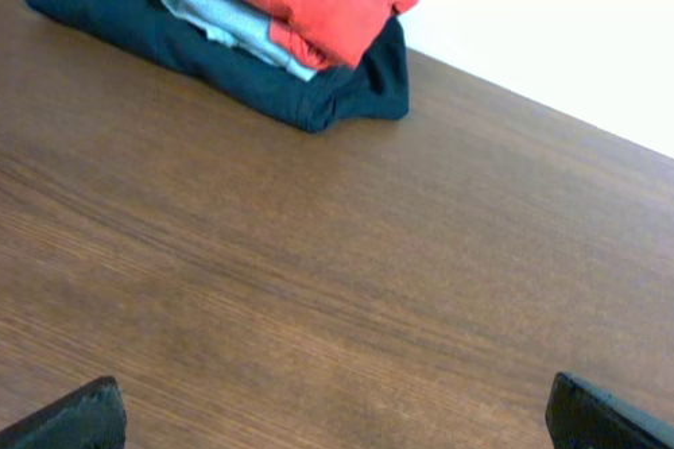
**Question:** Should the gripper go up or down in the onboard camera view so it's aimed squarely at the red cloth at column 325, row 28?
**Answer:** up

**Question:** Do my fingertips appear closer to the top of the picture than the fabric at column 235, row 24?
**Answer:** no

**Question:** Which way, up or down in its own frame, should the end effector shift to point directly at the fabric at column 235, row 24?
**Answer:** up

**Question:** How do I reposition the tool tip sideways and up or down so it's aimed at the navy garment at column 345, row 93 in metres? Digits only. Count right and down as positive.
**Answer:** +0.005, -0.025

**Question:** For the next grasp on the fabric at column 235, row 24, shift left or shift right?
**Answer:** left

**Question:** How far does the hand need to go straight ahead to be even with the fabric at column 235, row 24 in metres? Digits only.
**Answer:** 0.283

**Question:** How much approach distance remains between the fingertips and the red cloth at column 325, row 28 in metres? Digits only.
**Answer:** 0.256

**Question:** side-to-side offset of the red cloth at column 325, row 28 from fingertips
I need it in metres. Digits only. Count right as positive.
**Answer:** -0.010

